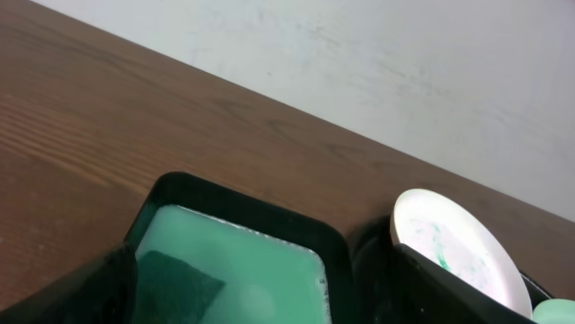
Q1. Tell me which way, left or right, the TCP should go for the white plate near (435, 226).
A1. right

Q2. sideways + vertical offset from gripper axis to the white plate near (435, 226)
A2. right: 23.0 cm, then down: 20.7 cm

